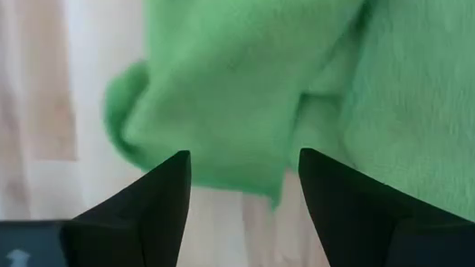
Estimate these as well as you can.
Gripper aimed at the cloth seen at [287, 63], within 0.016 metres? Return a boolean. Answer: False
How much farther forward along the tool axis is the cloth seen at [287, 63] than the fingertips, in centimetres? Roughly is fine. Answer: 2
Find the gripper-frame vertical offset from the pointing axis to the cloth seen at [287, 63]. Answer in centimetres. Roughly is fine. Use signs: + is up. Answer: 3
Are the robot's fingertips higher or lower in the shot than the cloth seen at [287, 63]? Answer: Lower
